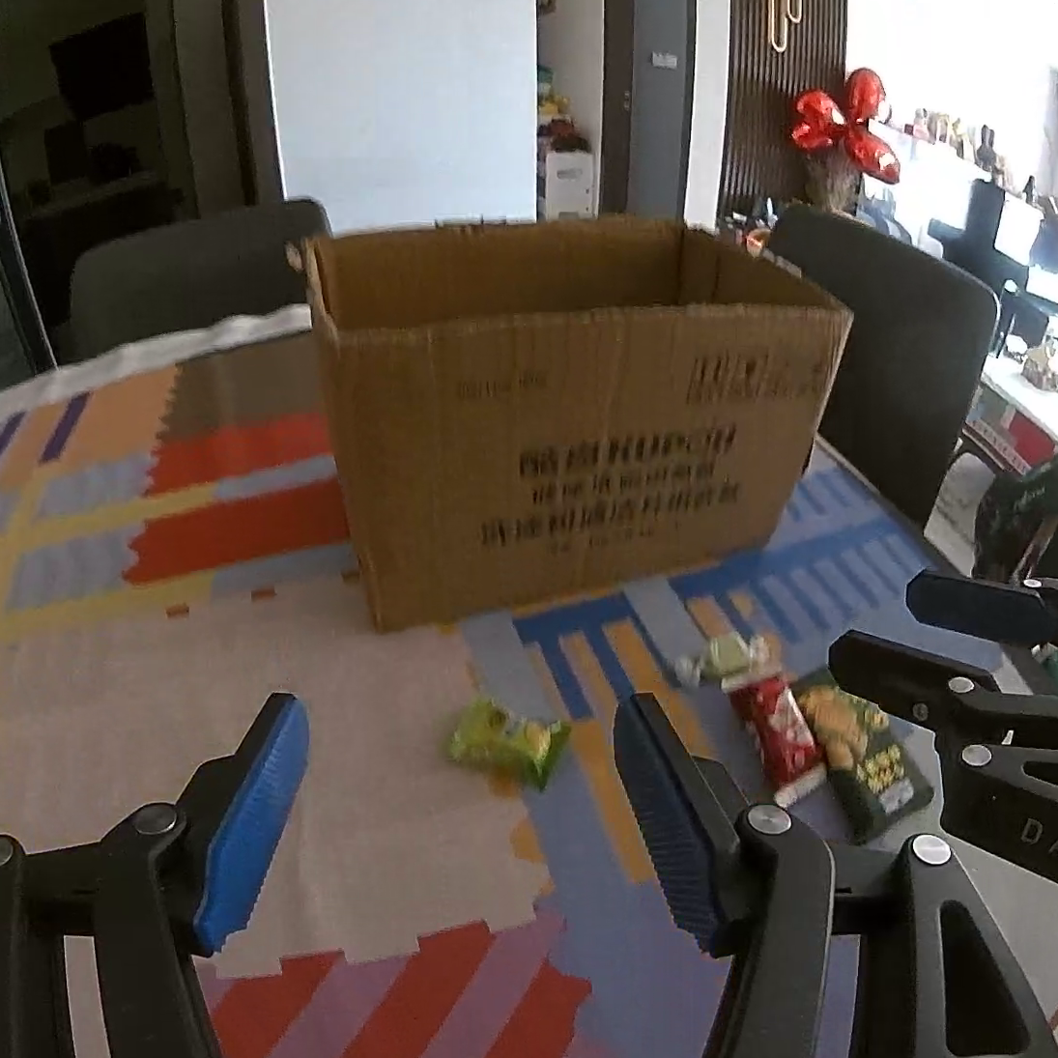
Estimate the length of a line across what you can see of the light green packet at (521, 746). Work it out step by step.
Actual size ≈ 4.4 cm
Endpoints: (455, 727), (559, 757)
Apparent size = √((559 − 455)² + (757 − 727)²) = 108 px
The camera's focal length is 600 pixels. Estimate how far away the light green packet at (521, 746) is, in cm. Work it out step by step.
Distance = focal length × actual size / apparent size = 600 × 4.4 / 108 = 24.4 cm
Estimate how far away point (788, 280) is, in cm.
24.8
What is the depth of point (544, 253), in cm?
30.7
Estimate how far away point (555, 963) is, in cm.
17.3
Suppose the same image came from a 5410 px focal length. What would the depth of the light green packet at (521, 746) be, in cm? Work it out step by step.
Distance = focal length × actual size / apparent size = 5410 × 4.4 / 108 = 220.4 cm
